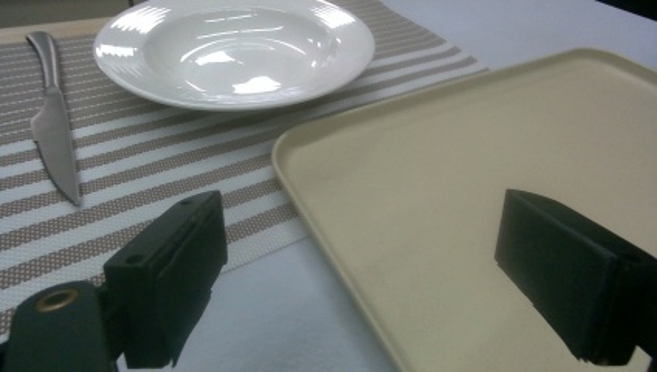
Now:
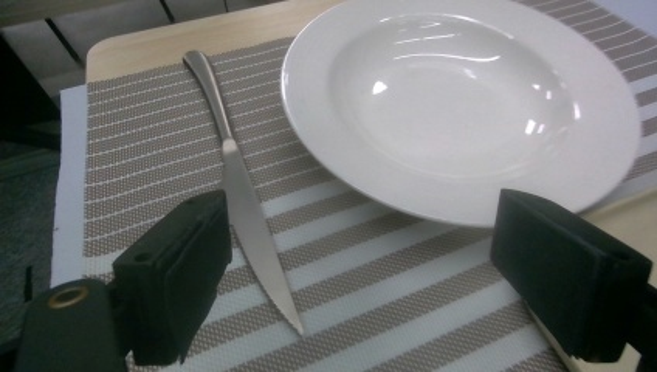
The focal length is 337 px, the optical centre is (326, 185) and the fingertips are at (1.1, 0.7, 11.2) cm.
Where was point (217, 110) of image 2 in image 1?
[48, 70]
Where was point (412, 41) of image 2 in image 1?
[218, 20]
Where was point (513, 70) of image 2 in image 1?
[293, 33]
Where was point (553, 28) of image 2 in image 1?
[313, 2]
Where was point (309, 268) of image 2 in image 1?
[103, 167]
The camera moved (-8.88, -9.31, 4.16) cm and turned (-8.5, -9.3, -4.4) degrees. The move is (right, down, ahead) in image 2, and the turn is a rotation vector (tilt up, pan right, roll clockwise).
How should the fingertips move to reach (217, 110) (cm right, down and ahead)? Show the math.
In image 1: (48, 70)
Lens distortion: small
With the camera's turn undone = (48, 70) rotated by (8.5, 9.3, 4.4) degrees = (126, 9)
Disparity in y = 9 - 110 = -101 px
Pixels from centre = 9 - 185 = -176 px
Depth = (focal length * move down - pixels from centre * move ahead) / disparity = (337 * (-9.31) - (-176) * 4.16) / (-101) = (-3137.47 - (-732.16)) / (-101) = -2405.31 / (-101) = 23.8 cm
Right of the camera = (x - centre x) * depth / focal length = (217 - 326) * 23.8 / 337 = -7.7 cm
Down from the camera = (y - centre y) * depth / focal length = (110 - 185) * 23.8 / 337 = -5.3 cm
From the fingertips = (right, down, depth) - fingertips = (-7.7, -5.3, 23.8) - (1.1, 0.7, 11.2) = (-8.8, -6.0, 12.6) cm
Between the fingers? no
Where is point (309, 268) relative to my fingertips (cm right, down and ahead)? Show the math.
In image 1: (103, 167)
Lens distortion: small
With the camera's turn undone = (103, 167) rotated by (8.5, 9.3, 4.4) degrees = (175, 106)
Disparity in y = 106 - 268 = -162 px
Pixels from centre = 106 - 185 = -79 px
Depth = (focal length * move down - pixels from centre * move ahead) / disparity = (337 * (-9.31) - (-79) * 4.16) / (-162) = (-3137.47 - (-328.64)) / (-162) = -2808.83 / (-162) = 17.3 cm
Right of the camera = (x - centre x) * depth / focal length = (309 - 326) * 17.3 / 337 = -0.9 cm
Down from the camera = (y - centre y) * depth / focal length = (268 - 185) * 17.3 / 337 = 4.3 cm
From the fingertips = (right, down, depth) - fingertips = (-0.9, 4.3, 17.3) - (1.1, 0.7, 11.2) = (-2.0, 3.6, 6.1) cm
Between the fingers? no
